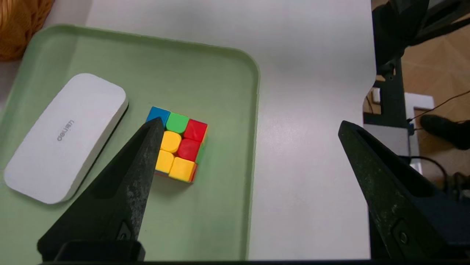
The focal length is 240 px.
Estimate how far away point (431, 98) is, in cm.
124.1
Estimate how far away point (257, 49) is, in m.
0.31
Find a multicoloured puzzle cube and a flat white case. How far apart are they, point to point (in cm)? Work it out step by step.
Multicoloured puzzle cube: at (180, 145), depth ≈ 21.2 cm
Flat white case: at (66, 136), depth ≈ 22.5 cm
Offset in the image plane ≈ 11.3 cm
Depth offset = 22.5 - 21.2 = 1.3 cm
Total distance = √(offset in the image plane² + depth offset²) = √(11.3² + 1.3²) = 11.4 cm
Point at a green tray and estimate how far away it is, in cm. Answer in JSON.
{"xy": [206, 66], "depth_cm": 29.6}
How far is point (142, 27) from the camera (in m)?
0.30
